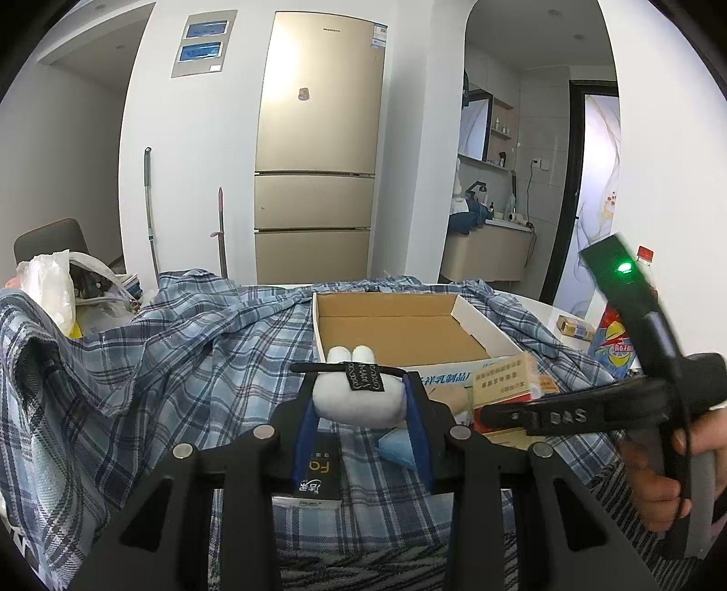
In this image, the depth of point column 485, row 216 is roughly 147.4 centimeters.
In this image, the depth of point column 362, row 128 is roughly 103.7 centimeters.
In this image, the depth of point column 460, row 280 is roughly 166.4 centimeters.
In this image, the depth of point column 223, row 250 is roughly 123.0 centimeters.
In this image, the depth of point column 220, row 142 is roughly 123.2 centimeters.
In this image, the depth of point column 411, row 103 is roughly 122.9 centimeters.
